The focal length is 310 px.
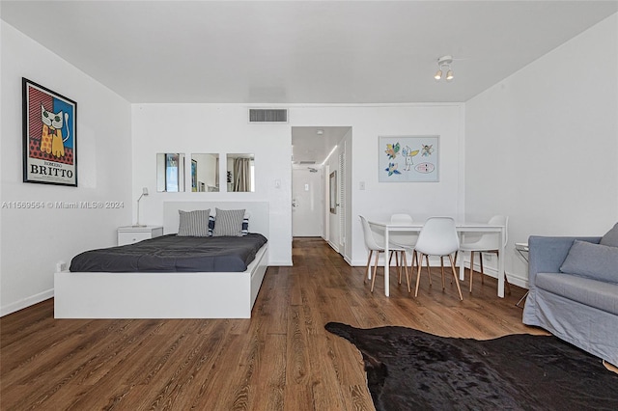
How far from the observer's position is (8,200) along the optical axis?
2674 millimetres

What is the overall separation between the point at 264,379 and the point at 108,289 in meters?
1.68

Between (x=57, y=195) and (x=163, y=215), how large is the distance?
61.6 inches

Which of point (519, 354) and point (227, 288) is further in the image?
point (227, 288)

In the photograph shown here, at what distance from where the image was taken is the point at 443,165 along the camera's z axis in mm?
4773

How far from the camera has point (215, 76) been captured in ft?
12.1

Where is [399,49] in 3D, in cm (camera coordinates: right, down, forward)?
(91, -157, 309)

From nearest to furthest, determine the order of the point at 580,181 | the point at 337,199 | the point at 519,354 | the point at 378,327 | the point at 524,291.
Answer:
the point at 519,354 → the point at 378,327 → the point at 580,181 → the point at 524,291 → the point at 337,199

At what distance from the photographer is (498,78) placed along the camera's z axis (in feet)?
12.5

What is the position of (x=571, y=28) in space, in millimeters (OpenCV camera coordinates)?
(2319, -1567, 2719)

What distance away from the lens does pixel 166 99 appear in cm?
451

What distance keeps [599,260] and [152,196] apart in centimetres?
514

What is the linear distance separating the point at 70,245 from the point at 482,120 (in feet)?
17.6

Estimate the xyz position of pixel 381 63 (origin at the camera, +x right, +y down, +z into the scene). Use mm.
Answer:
(802, -1567, 3381)

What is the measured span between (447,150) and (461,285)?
2146mm

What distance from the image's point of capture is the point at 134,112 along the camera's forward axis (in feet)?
15.4

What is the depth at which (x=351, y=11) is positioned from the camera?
2.46 m

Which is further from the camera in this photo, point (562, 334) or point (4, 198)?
point (4, 198)

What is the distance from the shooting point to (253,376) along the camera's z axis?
1700mm

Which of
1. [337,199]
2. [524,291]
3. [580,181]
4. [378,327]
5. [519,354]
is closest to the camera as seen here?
[519,354]

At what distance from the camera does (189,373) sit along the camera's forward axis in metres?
1.72

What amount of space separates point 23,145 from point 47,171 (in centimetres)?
32

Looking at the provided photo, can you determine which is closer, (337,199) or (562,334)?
(562,334)
